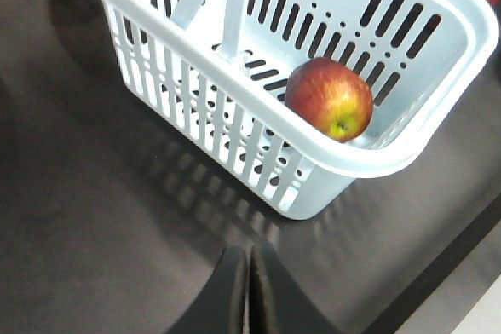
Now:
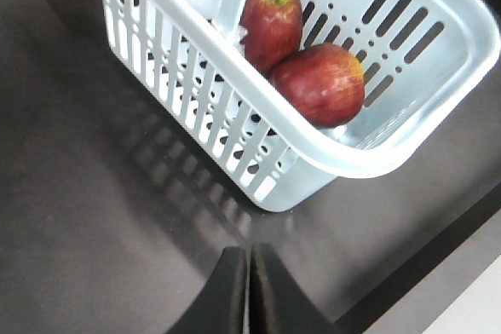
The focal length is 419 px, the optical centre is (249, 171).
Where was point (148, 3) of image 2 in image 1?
[156, 42]
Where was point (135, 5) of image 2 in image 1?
[144, 44]
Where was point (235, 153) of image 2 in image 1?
[255, 168]
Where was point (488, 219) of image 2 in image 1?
out of view
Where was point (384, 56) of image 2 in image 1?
[387, 55]
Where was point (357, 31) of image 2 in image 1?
[357, 34]
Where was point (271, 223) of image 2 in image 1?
[299, 231]
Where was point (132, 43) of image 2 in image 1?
[146, 79]
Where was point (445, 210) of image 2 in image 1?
[472, 200]
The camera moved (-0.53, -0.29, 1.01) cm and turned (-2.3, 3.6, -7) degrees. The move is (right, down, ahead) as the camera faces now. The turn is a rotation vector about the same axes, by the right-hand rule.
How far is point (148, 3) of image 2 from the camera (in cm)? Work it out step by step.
Match in image 1: (156, 42)
Lens distortion: small
Corrected for the turn = (156, 42) rotated by (2.3, -3.6, 7) degrees = (145, 9)
Shift in y = 9 − 3 = 6 px, too small to triangulate
Depth by eye ≈ 27.0 cm
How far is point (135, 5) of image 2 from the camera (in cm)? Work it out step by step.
Match in image 1: (144, 44)
Lens distortion: small
Corrected for the turn = (144, 44) rotated by (2.3, -3.6, 7) degrees = (132, 9)
Shift in y = 9 − 5 = 4 px, too small to triangulate
Depth by eye ≈ 29.8 cm
